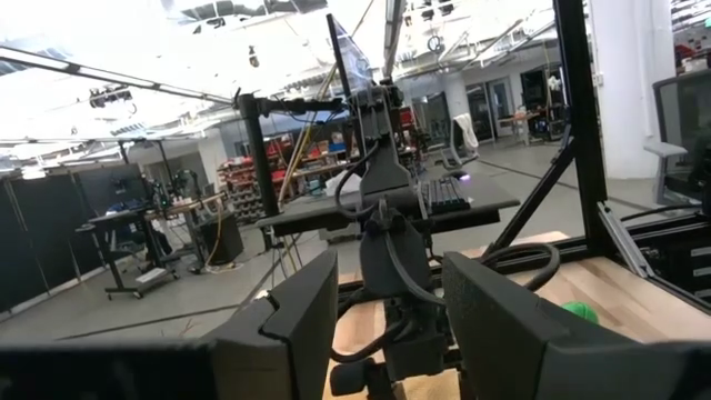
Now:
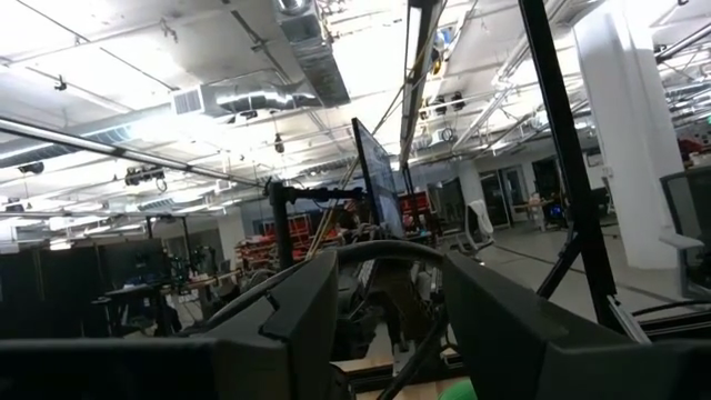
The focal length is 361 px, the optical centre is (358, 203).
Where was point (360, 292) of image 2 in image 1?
moved
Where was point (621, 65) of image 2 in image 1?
out of view
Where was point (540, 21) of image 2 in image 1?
out of view
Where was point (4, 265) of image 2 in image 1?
out of view
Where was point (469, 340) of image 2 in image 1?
on the gripper
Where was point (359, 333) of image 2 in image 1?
moved
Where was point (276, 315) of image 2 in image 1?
on the gripper
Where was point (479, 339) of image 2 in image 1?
on the gripper
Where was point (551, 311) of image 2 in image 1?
on the gripper
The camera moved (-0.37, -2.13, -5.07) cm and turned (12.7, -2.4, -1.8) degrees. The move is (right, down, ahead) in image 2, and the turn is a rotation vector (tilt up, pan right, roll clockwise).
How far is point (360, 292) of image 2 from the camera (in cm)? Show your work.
Match in image 1: it moved, so can't triangulate
Estimated depth: about 33.1 cm
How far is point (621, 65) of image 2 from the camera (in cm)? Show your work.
Match in image 1: out of view, so can't triangulate
Estimated depth: about 329.6 cm
